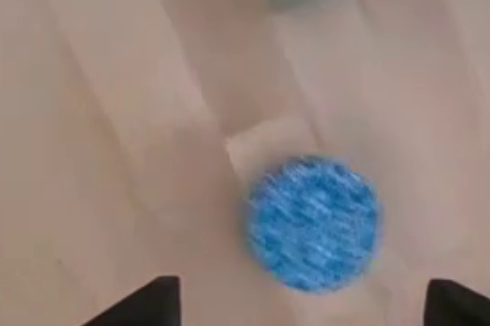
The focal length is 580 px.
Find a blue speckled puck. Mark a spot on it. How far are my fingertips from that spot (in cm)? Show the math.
Where the fingertips would meet: at (311, 302), depth ≈ 10.9 cm
Blue speckled puck: at (316, 209), depth ≈ 25.9 cm
Forward = object depth - fingertip depth = 25.9 - 10.9 = 15.0 cm
Right of the fingertips ≈ 1.7 cm
Down from the fingertips ≈ -1.6 cm
Total distance = √(forward² + right² + down²) = √(15.0² + 1.7² + (-1.6)²) = 15.2 cm
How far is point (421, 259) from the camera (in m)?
0.318
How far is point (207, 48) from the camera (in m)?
0.273
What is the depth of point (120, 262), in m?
0.280
